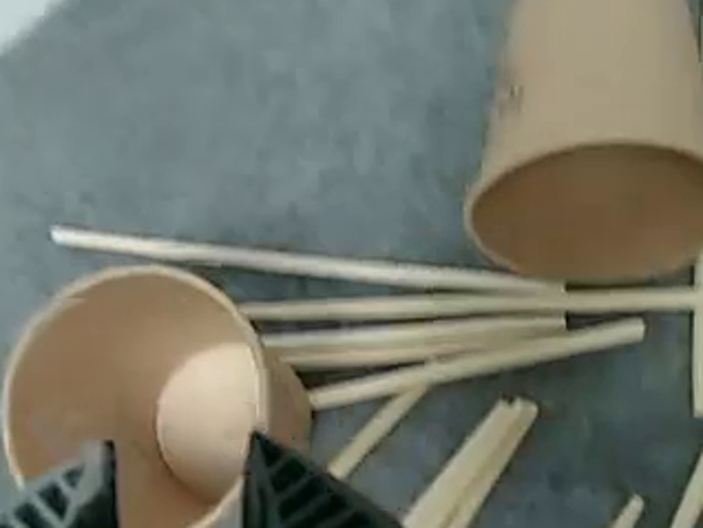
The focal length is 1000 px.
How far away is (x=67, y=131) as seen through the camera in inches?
13.46

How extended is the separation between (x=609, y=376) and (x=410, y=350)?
0.06 m

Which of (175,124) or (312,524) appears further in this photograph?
(175,124)

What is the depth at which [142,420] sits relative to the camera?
293 mm

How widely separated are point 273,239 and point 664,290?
0.377 feet

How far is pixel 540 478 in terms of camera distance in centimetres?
29.2

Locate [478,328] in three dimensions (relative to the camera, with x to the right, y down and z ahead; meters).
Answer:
(0.037, 0.019, 0.307)

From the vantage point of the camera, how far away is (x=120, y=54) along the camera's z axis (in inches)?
13.77

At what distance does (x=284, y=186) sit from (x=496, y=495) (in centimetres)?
11.5

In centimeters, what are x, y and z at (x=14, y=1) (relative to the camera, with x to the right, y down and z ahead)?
(-12.5, -9.9, 36.5)

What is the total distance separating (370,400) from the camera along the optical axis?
303mm

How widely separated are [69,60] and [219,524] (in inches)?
6.79

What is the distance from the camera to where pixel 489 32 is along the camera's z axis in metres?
0.34

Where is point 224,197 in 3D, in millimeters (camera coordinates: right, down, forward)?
(-41, -22, 327)

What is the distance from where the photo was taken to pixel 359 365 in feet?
1.01

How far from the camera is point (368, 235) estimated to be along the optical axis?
31.9 centimetres

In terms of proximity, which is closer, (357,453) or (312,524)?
(312,524)

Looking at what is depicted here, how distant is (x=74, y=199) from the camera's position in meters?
0.33
